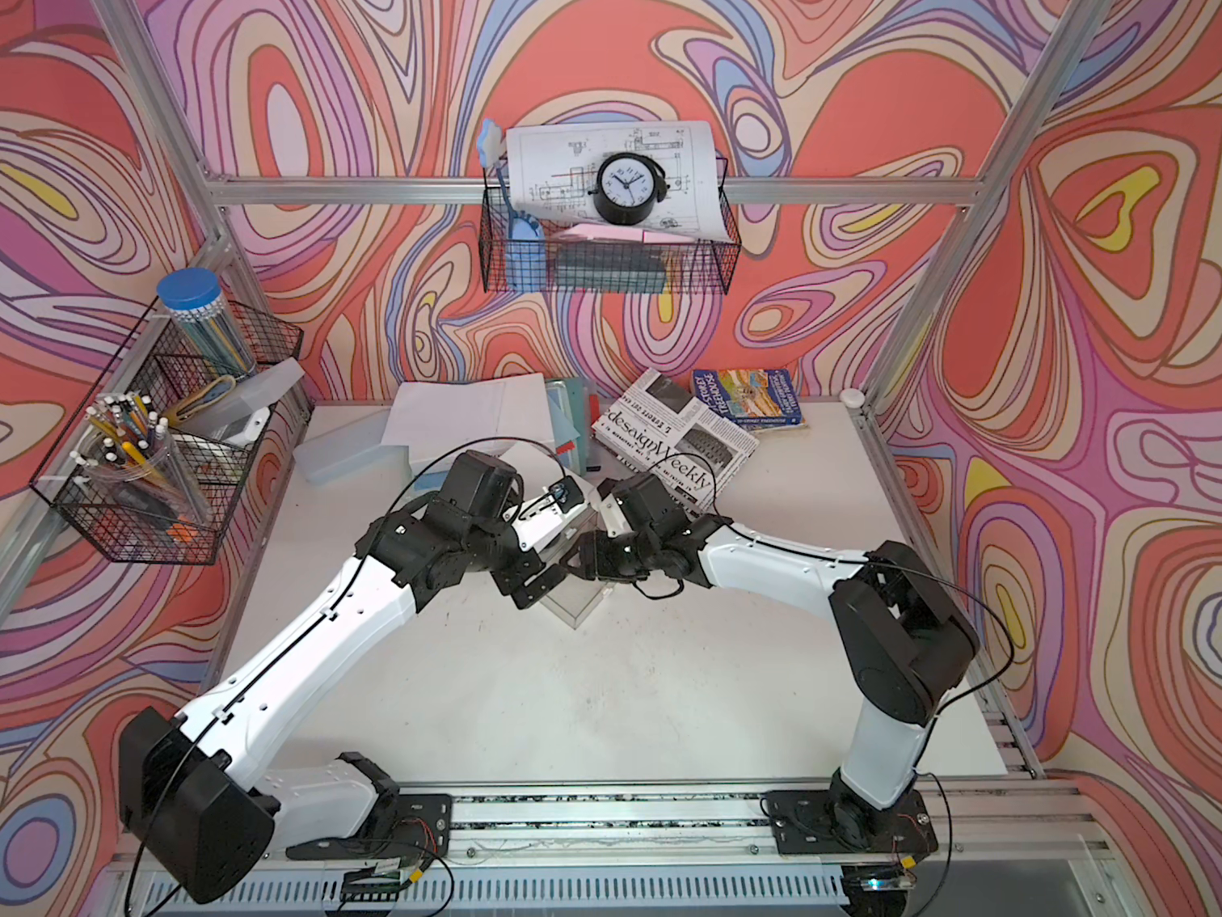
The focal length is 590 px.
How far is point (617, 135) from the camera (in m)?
0.850
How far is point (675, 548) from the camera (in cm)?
69.2
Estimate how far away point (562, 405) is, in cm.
116.7
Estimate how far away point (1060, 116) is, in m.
0.800
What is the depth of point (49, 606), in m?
0.654
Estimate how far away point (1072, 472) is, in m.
0.775
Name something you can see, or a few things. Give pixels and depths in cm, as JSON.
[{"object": "black round clock", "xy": [629, 186], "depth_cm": 81.2}, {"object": "clear cup with pens", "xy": [127, 444], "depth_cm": 57.4}, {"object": "blue lid pencil jar", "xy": [192, 295], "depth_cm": 70.3}, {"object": "teal books stack", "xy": [576, 431], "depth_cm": 111.5}, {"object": "translucent plastic box", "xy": [340, 441], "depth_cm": 116.1}, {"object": "blue book", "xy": [763, 398], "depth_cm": 116.5}]
